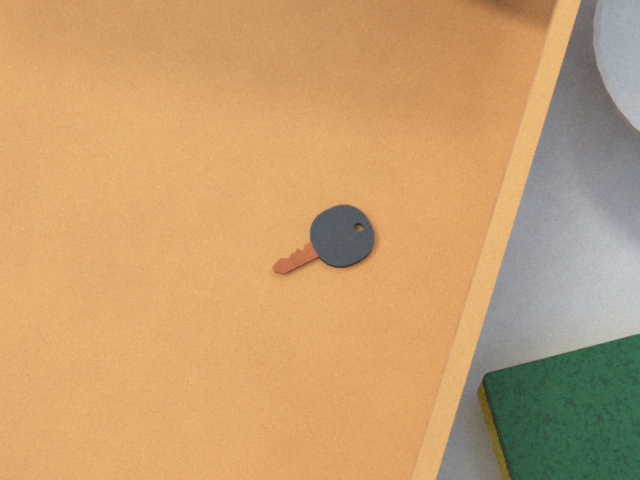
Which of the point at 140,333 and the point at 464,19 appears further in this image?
the point at 464,19

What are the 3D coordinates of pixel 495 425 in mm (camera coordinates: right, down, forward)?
(71, 75, 649)

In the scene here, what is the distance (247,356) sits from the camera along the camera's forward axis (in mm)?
680

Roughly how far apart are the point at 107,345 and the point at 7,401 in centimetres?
4.8

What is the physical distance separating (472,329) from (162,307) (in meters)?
0.210

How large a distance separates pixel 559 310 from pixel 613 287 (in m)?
0.026

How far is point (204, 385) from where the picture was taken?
676mm

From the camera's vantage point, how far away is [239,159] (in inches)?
27.84

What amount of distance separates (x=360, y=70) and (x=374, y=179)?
53 millimetres

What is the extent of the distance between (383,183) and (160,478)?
0.161 m

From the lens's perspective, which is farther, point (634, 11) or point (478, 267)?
point (634, 11)

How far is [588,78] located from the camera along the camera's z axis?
2.372ft

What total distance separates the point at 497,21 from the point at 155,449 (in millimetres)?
247

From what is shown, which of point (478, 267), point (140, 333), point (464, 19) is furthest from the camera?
point (464, 19)

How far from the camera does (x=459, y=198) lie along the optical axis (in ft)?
2.303

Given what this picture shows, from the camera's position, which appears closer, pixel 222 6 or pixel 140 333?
pixel 140 333

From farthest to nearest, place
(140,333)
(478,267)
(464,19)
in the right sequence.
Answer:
(464,19), (140,333), (478,267)

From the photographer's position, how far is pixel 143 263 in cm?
69.2

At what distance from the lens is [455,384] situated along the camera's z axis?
506 mm

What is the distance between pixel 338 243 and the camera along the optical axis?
27.25 inches

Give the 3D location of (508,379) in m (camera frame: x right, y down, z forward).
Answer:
(0.077, 0.057, 0.652)

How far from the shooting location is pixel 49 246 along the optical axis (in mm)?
694

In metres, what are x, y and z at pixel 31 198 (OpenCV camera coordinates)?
(-0.126, -0.018, 0.701)
